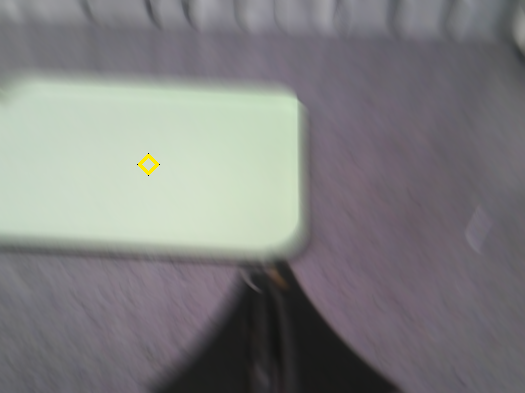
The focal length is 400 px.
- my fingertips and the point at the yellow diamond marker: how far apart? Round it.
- ~13 inches.
